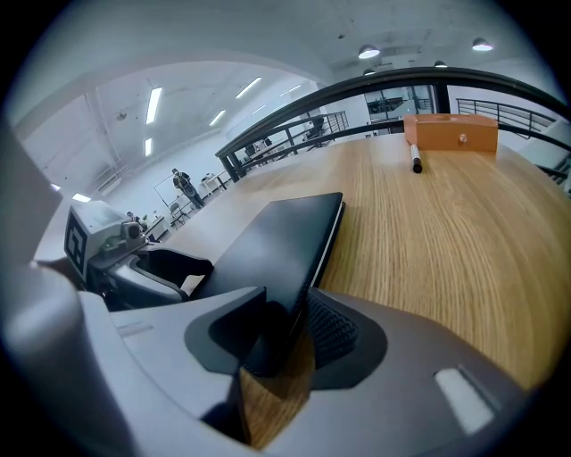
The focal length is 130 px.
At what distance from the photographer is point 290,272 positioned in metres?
0.120

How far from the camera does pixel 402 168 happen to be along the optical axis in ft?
0.655

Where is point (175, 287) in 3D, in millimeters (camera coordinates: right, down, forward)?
(-110, 65, 104)

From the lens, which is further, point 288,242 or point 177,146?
point 177,146

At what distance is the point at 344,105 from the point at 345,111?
260mm

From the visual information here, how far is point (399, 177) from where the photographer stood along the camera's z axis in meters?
0.185

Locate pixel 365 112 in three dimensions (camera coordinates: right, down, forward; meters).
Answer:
(3.733, -5.204, 4.697)

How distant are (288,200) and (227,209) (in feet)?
0.898

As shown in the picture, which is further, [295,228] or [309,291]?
[295,228]

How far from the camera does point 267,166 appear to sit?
75.4 centimetres

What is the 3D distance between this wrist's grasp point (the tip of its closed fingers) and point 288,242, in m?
0.050

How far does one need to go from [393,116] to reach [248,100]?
6.410m

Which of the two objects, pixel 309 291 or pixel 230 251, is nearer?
pixel 309 291

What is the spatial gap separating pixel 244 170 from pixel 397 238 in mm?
1272

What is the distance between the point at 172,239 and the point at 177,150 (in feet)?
20.476

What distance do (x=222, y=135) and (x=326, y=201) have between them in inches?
300.29

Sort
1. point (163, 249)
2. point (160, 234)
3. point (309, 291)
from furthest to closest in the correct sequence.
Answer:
point (160, 234) → point (163, 249) → point (309, 291)

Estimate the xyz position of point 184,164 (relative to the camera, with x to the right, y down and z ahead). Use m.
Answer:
(-4.213, -2.415, 4.559)

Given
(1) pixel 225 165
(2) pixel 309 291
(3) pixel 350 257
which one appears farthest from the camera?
(1) pixel 225 165

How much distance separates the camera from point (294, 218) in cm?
16.6

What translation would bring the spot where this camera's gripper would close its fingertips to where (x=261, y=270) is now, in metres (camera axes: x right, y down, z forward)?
(-0.017, -0.004, 0.025)

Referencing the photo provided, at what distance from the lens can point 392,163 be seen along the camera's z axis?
22.7cm

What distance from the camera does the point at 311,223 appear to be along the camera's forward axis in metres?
0.148

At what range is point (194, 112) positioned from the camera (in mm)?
3659

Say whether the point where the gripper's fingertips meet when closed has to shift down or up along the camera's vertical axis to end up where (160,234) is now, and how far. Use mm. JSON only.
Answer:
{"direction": "down", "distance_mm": 347}

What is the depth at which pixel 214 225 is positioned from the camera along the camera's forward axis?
1.157 ft

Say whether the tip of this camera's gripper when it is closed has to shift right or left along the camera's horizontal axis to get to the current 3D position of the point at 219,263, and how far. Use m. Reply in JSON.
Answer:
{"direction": "left", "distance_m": 0.089}
